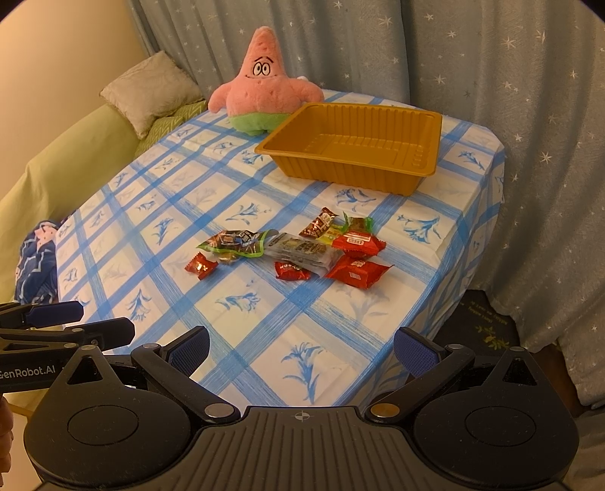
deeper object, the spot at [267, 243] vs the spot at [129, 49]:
spot at [129, 49]
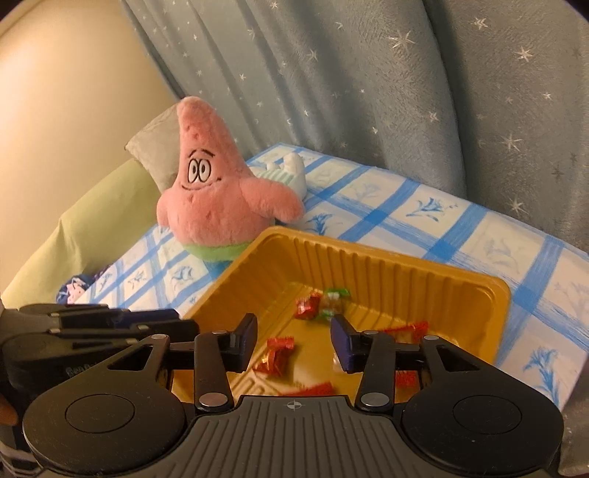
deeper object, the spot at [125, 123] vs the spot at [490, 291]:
spot at [125, 123]
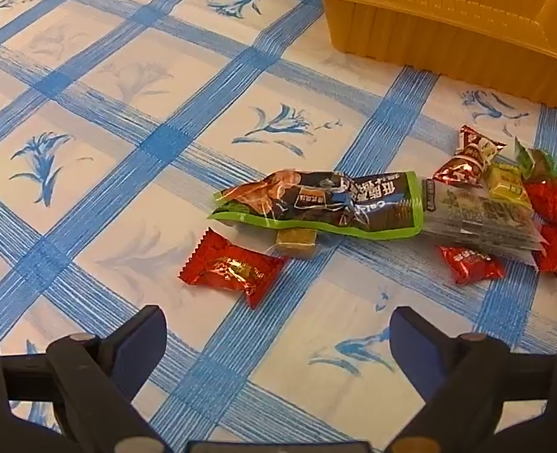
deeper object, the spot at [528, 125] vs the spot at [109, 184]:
spot at [528, 125]
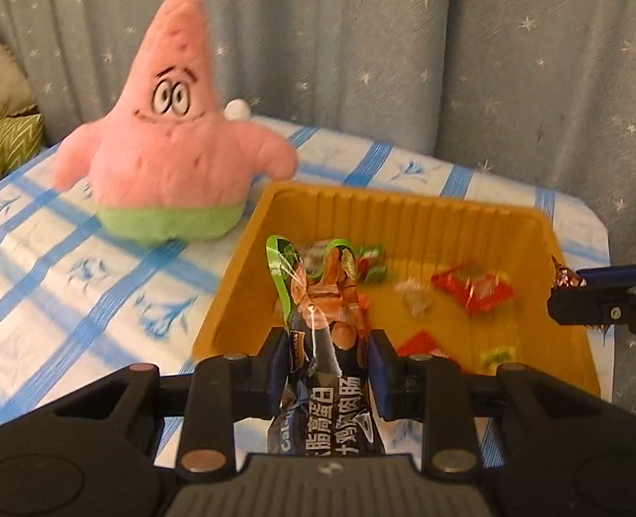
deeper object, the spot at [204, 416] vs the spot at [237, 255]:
spot at [237, 255]
